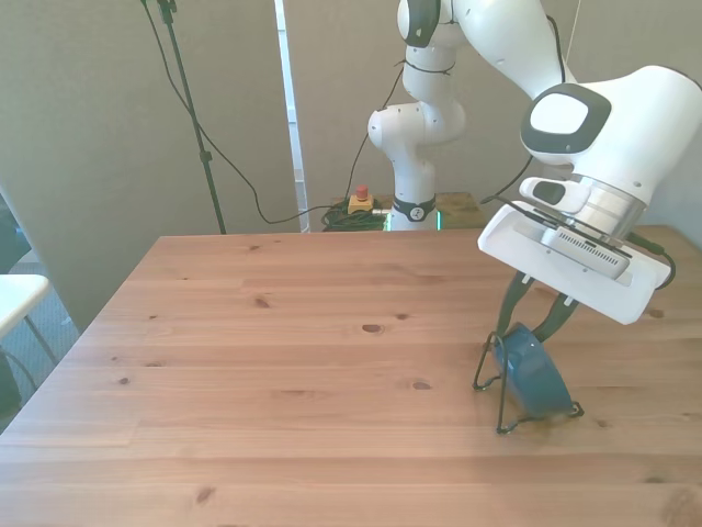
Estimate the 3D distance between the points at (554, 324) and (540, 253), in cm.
8.9
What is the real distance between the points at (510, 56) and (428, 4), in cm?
19.0
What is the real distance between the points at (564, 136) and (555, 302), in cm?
19.3
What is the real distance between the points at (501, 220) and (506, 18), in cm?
30.8
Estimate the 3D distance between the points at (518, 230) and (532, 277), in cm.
6.0
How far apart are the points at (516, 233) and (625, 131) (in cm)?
14.9
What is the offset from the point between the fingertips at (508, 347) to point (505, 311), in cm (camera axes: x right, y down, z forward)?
-1.0, -4.8, -1.5
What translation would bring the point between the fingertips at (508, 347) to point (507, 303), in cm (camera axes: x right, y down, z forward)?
-0.8, -5.7, -1.7
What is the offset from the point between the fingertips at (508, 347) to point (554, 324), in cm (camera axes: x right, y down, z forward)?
4.4, -3.4, -3.0
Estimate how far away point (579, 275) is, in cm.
49.4
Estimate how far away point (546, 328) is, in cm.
51.9
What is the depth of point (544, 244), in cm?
50.1
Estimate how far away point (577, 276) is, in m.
0.495
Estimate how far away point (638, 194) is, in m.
0.449
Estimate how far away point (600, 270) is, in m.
0.487
